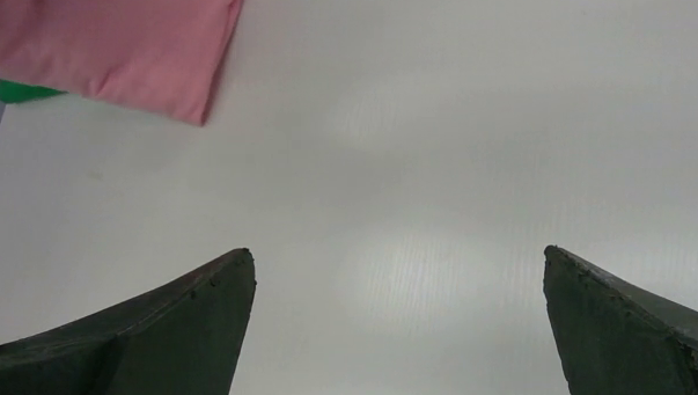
What's the camera's distance to the spot at pixel (230, 225)? Report lengths in millimetres. Roughly is fine. 450
How far is it from the spot at pixel (599, 73) over to the spot at pixel (278, 174)? Report lengths in millimetres. Roughly is fine. 261
For this photo, is the spot at pixel (63, 394) or the spot at pixel (427, 272) closer to the camera? spot at pixel (63, 394)
How far away does the spot at pixel (278, 174) sit from the point where this was shot? Report lengths in millimetres. Roughly is fine. 433
